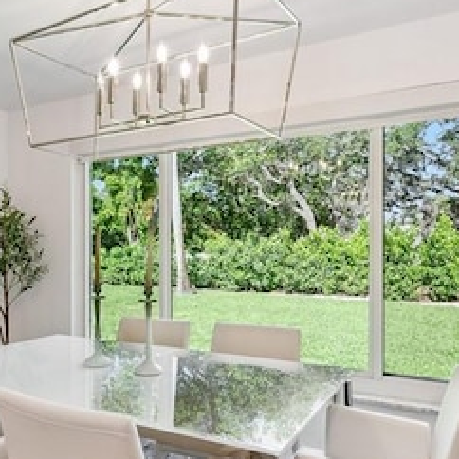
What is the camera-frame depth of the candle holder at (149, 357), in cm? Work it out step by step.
Edge pixels: (150, 296), (140, 376)
Actual size parallel to the image plane ≈ 33.8 cm
Size in pixels = √((150 - 140)² + (376 - 296)²) = 81 px
Focal length ≈ 500 px
Depth = focal length · actual size / size in pixels = 500 · 33.8 / 81 = 208.6 cm
